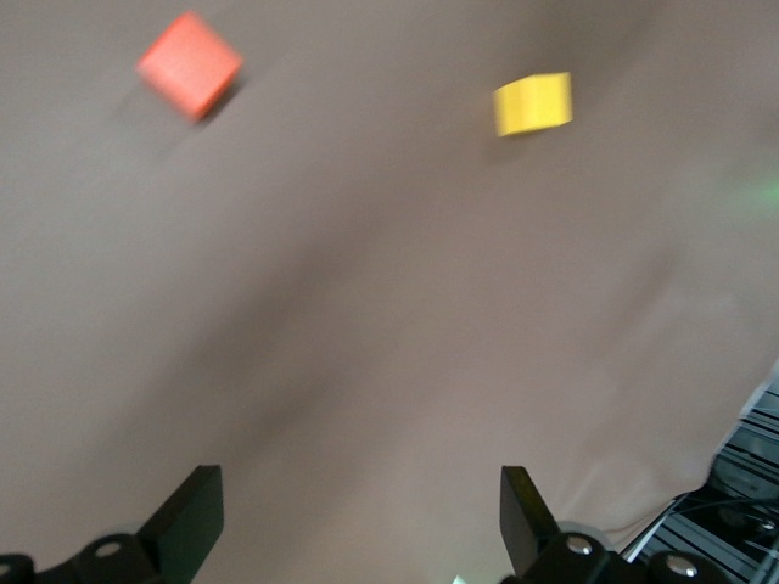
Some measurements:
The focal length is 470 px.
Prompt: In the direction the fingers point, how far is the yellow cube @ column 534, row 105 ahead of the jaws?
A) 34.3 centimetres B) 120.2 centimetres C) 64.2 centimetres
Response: A

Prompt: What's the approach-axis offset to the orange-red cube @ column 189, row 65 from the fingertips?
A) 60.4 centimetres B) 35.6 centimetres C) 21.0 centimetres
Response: C

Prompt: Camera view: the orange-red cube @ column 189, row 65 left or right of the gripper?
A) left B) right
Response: A

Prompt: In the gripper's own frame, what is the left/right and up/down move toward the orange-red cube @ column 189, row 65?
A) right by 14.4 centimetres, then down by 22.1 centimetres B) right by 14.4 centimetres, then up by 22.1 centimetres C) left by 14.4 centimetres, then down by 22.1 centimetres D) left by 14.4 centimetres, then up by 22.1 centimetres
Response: D

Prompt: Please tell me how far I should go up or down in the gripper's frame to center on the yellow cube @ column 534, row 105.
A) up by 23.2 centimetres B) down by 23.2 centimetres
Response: A

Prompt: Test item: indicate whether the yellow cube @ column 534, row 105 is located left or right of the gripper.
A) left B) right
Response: B

